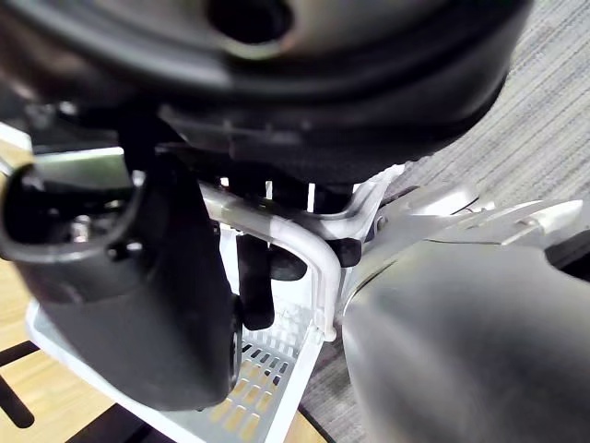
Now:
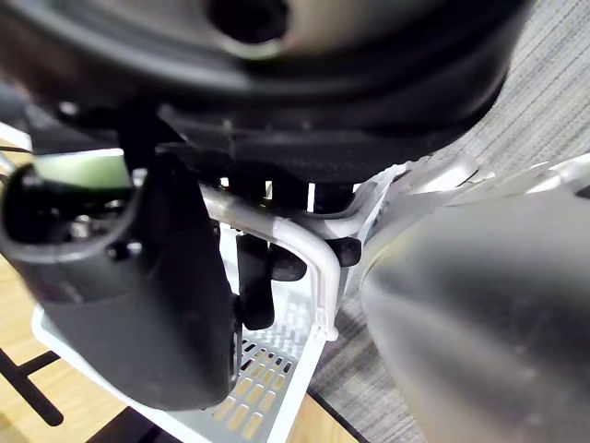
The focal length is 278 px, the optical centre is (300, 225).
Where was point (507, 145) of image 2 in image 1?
[511, 170]
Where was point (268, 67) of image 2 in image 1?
on the gripper
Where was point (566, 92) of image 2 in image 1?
[571, 125]
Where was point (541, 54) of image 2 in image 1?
[551, 86]
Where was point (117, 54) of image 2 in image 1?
on the gripper
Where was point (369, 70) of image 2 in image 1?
on the gripper
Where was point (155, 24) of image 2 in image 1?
on the gripper
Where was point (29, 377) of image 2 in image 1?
out of view
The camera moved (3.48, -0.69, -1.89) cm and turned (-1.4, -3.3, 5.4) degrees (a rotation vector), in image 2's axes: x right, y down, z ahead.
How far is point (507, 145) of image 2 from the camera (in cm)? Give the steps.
Match in image 1: (511, 170)
Lens distortion: small
With the camera's turn undone = (511, 170) rotated by (1.4, 3.3, -5.4) degrees = (532, 139)
Parallax in x = 532 − 507 = 25 px
Pixels from centre = 532 − 300 = 232 px
Depth = (focal length × move right − pixels from centre × move ahead) / parallax = (278 × 3.48 − 232 × (-1.89)) / 25 = (967.44 − (-438.48)) / 25 = 1405.92 / 25 = 56.2 cm
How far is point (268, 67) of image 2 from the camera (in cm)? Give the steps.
Match in image 1: it moves with the camera, so can't triangulate
Depth by eye ≈ 4.2 cm
